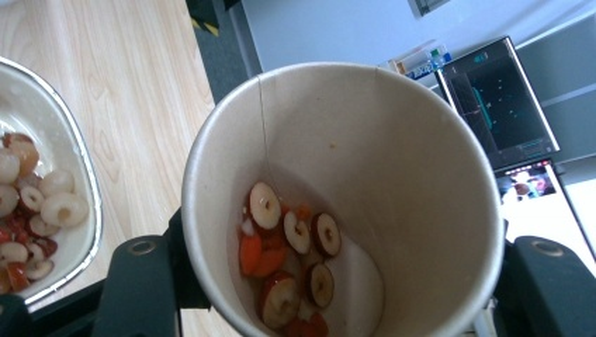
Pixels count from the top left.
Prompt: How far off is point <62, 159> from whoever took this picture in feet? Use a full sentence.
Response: The estimated depth of point <62, 159> from the camera is 0.6 ft.

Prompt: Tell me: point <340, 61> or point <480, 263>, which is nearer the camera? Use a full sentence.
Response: Looking at point <340, 61> and point <480, 263>, what sits nearer the lens is point <480, 263>.

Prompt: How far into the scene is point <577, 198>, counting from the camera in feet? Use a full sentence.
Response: The estimated depth of point <577, 198> from the camera is 5.2 ft.

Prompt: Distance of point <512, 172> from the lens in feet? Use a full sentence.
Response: Point <512, 172> lies at roughly 5.0 ft from the camera.

